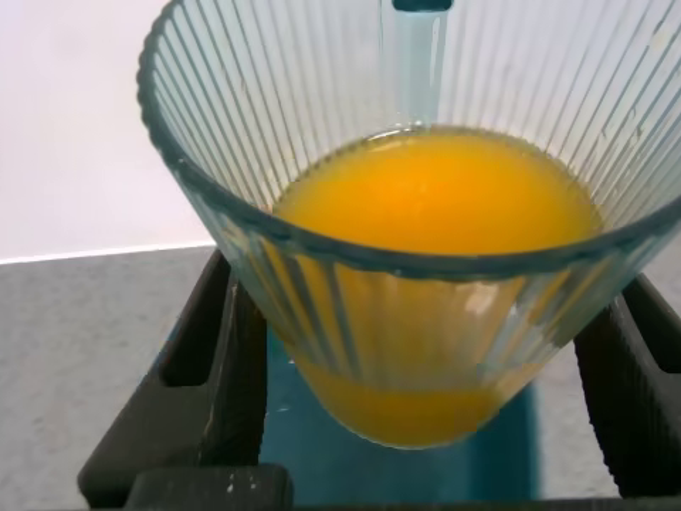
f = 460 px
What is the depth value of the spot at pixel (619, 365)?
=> 8.2 cm
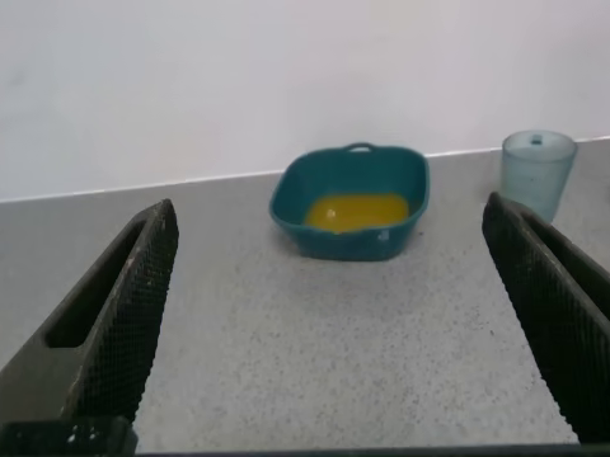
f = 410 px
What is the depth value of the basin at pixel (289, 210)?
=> 61.0 cm
